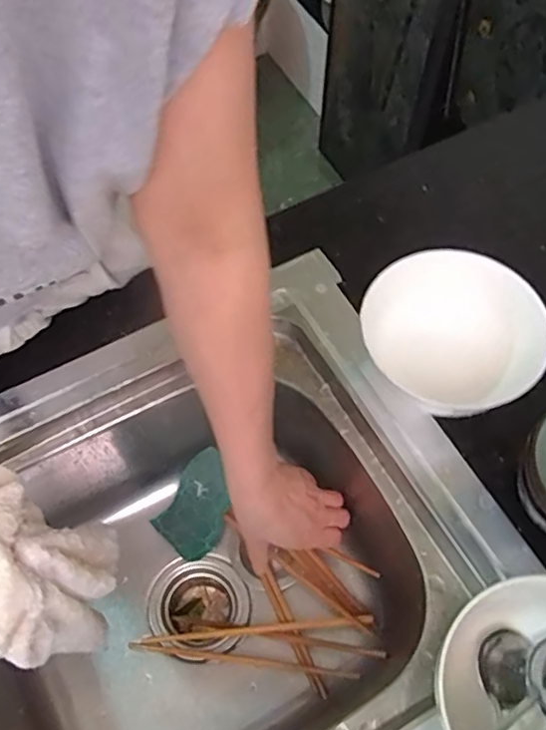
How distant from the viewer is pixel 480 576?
459 millimetres

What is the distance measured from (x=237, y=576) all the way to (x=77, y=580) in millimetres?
249

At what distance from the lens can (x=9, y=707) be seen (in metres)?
0.510

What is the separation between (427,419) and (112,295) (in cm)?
31.9

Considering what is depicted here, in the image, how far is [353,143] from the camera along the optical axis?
1.512 m

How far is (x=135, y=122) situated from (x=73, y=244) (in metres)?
0.092

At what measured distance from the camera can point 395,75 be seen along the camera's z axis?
49.77 inches

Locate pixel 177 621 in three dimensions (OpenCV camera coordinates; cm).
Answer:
(-10.6, 28.6, 63.1)

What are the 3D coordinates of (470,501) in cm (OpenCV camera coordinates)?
(16.3, 11.4, 48.9)

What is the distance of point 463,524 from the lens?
475 millimetres

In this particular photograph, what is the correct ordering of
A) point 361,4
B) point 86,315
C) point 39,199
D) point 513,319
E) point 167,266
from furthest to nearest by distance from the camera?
point 361,4, point 86,315, point 513,319, point 167,266, point 39,199

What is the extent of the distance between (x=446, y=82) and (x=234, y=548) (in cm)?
101.4

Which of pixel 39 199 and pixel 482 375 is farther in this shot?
pixel 482 375

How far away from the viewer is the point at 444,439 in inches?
20.39

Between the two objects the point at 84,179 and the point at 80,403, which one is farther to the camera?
the point at 80,403

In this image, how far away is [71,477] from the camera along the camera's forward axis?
56.8 centimetres

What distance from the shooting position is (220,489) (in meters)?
0.632

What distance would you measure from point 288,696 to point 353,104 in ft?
4.209

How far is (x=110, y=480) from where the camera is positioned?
2.012 feet

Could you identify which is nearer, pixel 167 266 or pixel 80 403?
pixel 167 266

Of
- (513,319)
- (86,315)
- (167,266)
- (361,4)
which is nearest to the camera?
(167,266)

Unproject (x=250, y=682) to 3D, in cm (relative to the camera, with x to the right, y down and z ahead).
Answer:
(-2.3, 32.5, 57.5)

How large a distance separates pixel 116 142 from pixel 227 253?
0.405 feet
